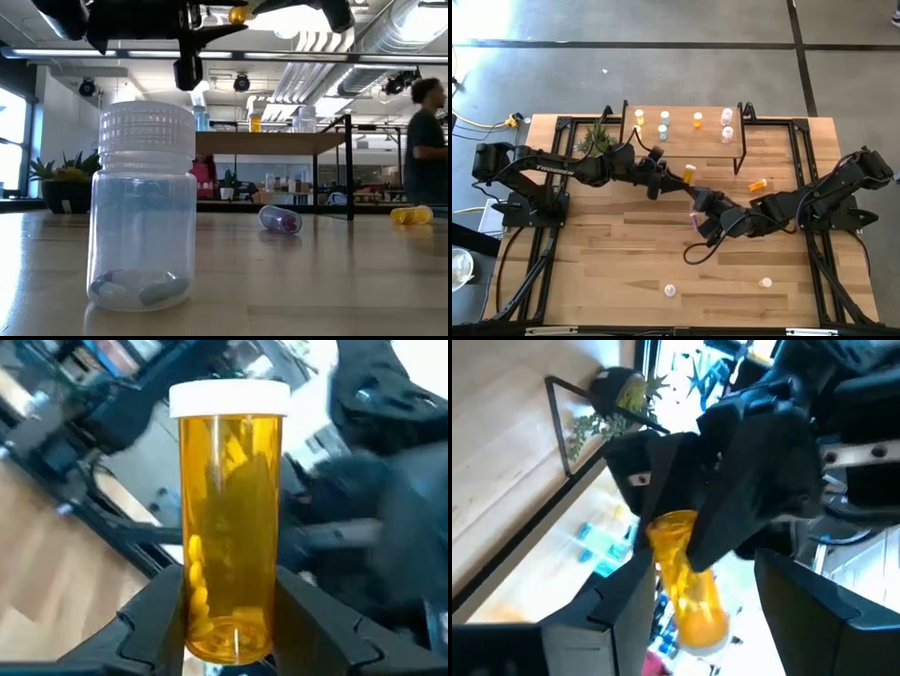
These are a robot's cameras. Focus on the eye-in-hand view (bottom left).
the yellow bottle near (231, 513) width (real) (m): 0.023
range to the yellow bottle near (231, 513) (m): 0.089
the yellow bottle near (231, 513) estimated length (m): 0.065
